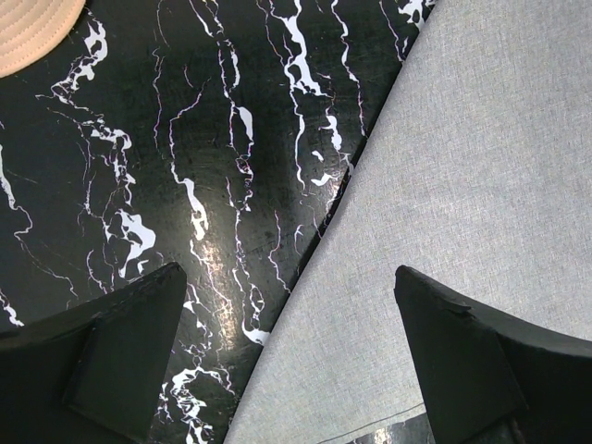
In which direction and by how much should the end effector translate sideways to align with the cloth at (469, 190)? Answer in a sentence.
Seen from the wrist camera, the cloth at (469, 190) is offset from the fingertips by 15.2 cm to the right.
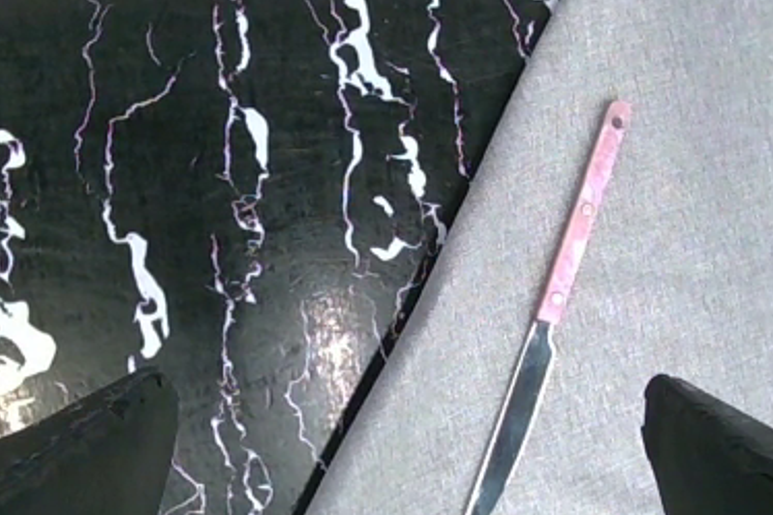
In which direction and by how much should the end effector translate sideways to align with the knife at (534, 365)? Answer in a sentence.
Seen from the wrist camera, the knife at (534, 365) is offset from the fingertips by 5.4 cm to the right.
